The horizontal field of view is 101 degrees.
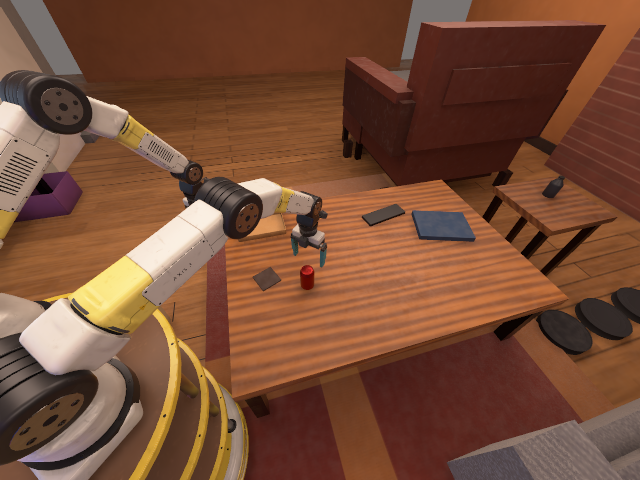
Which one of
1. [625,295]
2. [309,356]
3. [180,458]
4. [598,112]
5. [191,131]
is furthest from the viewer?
[191,131]

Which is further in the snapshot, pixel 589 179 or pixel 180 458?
pixel 589 179

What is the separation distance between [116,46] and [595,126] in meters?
6.810

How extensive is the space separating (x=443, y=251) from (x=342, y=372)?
32.86 inches

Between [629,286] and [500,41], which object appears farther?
[629,286]

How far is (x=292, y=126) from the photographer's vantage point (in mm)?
3610

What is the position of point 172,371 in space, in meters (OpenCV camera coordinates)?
(-0.318, 0.283, 0.567)

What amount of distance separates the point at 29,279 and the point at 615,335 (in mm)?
3720

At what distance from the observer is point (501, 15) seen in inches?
136.10

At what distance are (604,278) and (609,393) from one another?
91.7 centimetres

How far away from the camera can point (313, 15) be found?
194.62 inches

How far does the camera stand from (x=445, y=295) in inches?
47.35

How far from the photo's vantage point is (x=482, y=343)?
4.981 feet

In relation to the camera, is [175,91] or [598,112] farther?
[175,91]

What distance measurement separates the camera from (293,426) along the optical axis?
1.224 m

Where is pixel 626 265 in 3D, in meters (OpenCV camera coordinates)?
(2.313, 0.192, 1.985)

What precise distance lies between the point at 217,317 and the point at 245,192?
4.328 feet

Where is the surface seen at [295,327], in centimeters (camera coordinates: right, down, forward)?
(-10.1, 35.9, 108.0)

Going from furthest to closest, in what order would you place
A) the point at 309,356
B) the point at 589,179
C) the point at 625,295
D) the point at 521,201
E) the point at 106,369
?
the point at 589,179 > the point at 625,295 > the point at 521,201 > the point at 309,356 > the point at 106,369

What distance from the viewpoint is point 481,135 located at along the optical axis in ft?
6.672

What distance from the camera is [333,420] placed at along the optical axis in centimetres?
124.3

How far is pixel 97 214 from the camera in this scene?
2.260 meters

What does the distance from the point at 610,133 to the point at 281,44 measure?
5193mm
